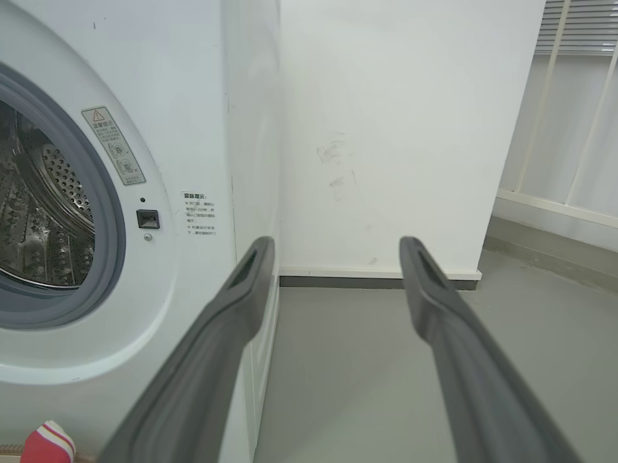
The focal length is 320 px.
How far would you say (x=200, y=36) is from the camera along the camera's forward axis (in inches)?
10.93

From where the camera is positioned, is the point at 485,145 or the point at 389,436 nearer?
the point at 389,436

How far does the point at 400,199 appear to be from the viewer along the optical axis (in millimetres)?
975

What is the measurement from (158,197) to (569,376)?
999 mm

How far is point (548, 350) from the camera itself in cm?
83.1

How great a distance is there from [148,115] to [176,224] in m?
0.111

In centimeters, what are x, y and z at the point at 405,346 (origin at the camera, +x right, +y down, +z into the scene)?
(26.2, 31.3, 85.2)

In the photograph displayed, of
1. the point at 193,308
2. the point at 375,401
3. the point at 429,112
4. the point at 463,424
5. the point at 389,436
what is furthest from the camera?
the point at 429,112

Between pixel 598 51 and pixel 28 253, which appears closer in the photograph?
pixel 28 253

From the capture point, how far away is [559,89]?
1.243 meters

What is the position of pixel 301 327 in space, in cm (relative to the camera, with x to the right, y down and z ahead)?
(-2.0, 27.7, 92.5)

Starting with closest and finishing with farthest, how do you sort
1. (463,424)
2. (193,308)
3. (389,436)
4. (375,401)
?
1. (463,424)
2. (193,308)
3. (389,436)
4. (375,401)

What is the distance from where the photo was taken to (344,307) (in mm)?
1008

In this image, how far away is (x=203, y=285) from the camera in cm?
38.2

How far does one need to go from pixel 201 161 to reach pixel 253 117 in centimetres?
14.4

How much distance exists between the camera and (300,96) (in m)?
0.871

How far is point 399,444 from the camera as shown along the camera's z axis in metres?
0.609

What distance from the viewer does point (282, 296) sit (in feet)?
3.483

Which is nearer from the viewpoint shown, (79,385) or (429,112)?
(79,385)

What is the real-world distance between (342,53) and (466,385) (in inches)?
35.89

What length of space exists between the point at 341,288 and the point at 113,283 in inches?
31.11

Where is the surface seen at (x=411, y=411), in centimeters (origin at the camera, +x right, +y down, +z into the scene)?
(22.1, 39.2, 67.3)

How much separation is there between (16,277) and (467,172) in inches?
41.89
